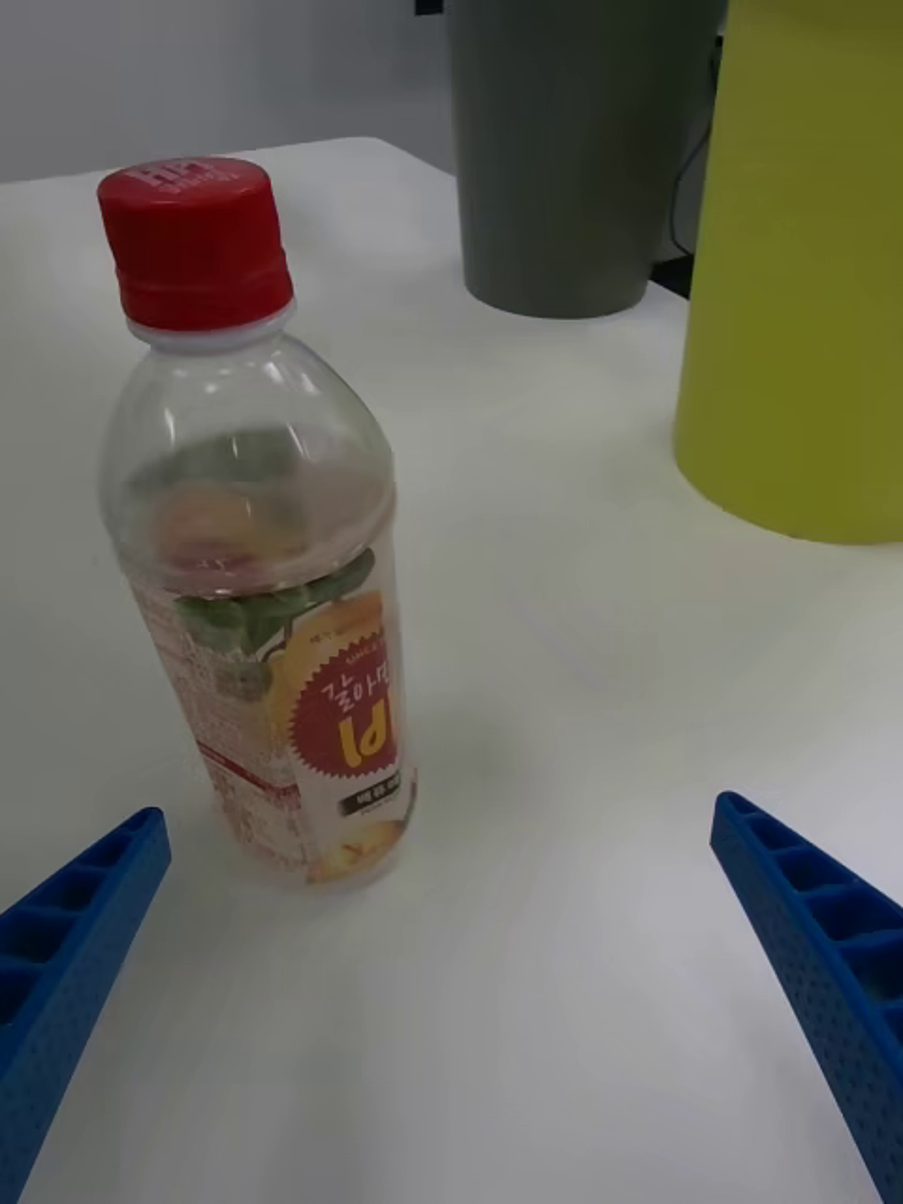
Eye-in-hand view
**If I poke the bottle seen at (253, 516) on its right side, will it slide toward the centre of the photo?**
no

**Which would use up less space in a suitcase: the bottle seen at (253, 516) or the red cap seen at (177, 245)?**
the red cap

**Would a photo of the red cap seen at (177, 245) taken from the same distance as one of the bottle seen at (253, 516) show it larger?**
no

